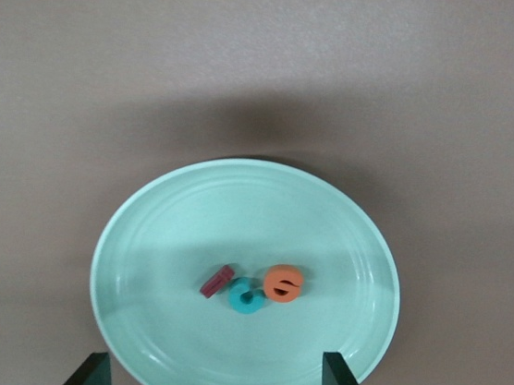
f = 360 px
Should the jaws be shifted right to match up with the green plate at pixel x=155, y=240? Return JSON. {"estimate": false}
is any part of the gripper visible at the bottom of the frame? Yes, two dark gripper tips show at the bottom edge.
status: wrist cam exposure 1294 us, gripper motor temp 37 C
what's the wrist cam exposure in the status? The wrist cam exposure is 1294 us.
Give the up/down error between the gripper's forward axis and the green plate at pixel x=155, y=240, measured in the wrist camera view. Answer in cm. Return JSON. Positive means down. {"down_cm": -4.6}
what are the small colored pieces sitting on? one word plate
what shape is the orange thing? round, like a thick disc
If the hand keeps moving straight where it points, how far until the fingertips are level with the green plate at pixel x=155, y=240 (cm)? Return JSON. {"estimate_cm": 7.1}
